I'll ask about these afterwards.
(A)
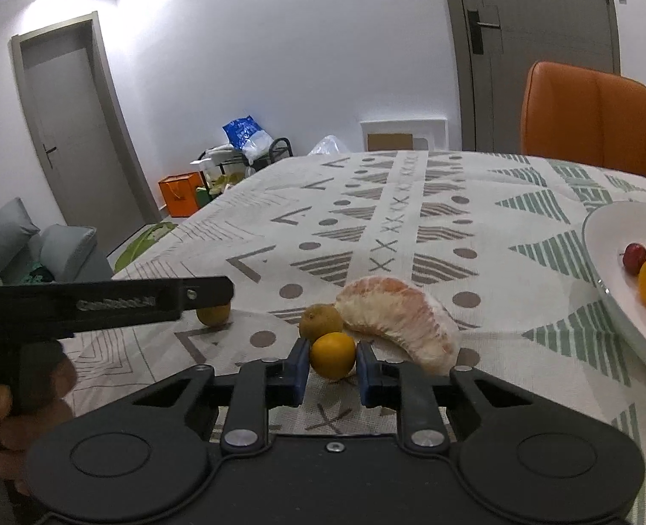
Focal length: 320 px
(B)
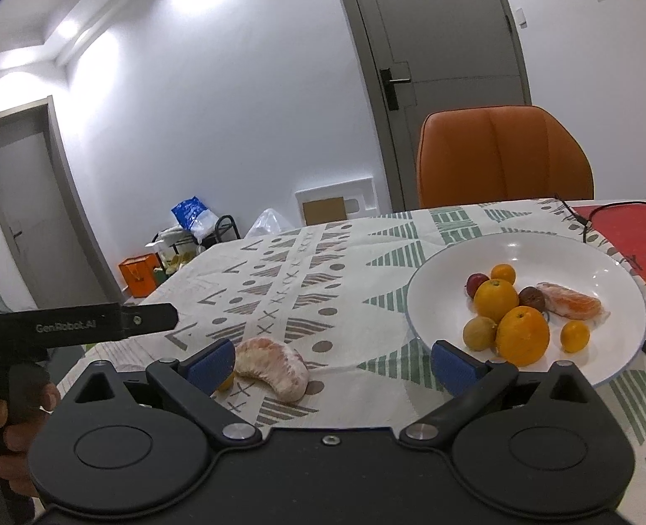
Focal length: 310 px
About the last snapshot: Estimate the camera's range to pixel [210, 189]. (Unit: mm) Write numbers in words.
One thousand nine hundred twelve millimetres

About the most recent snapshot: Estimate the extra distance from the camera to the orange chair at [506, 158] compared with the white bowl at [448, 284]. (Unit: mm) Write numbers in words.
Three hundred eighty-two millimetres

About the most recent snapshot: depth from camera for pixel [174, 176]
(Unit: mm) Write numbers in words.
One thousand nine hundred twenty millimetres

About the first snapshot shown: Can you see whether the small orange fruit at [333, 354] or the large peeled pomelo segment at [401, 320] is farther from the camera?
The large peeled pomelo segment

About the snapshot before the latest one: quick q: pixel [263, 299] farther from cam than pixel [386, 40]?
No

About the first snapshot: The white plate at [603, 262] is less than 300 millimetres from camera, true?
Yes

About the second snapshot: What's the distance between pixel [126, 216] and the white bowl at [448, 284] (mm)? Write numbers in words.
Two thousand six hundred ten millimetres

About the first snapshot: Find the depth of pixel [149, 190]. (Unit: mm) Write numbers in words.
Two thousand three hundred eighty-nine millimetres

